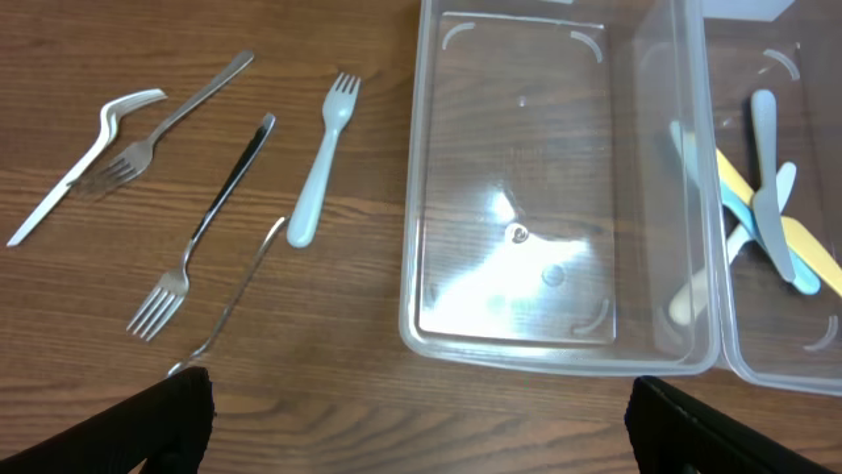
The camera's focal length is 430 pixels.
**How far ahead of your fingertips is the white plastic fork at column 337, row 109, counting only the way the gripper faces? A rough figure will do. Answer in a sentence.**
In the pointing direction, the distance still to close between the jaws and the white plastic fork at column 337, row 109 is 0.31 metres.

**State the gripper-frame displacement from the fingertips to the pale utensil at column 129, row 103. A rough figure will do. Answer in a sentence.**
Using the gripper's own axes, the move from the fingertips to the pale utensil at column 129, row 103 is 0.25 metres to the left, 0.02 metres up and 0.30 metres forward.

**What horizontal-and-vertical displacement aligns the gripper with the white plastic fork at column 337, row 109? A rough figure will do. Answer in a sentence.**
For a straight-on approach to the white plastic fork at column 337, row 109, shift the end effector 0.07 metres to the left and 0.01 metres up.

